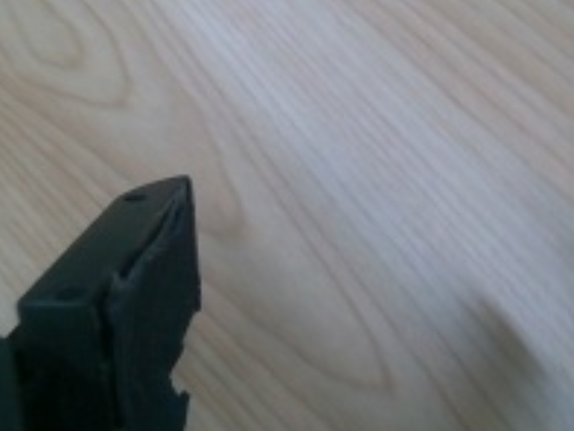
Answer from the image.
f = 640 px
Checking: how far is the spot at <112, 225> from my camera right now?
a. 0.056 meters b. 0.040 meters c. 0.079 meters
c
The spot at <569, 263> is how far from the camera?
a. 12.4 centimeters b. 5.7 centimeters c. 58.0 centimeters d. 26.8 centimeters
a
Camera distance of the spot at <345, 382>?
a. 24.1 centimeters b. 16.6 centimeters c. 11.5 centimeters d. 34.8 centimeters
c
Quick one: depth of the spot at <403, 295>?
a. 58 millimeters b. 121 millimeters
b
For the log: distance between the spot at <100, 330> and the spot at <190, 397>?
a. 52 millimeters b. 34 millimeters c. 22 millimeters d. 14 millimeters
a
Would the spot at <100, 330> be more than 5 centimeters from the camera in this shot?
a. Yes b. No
a
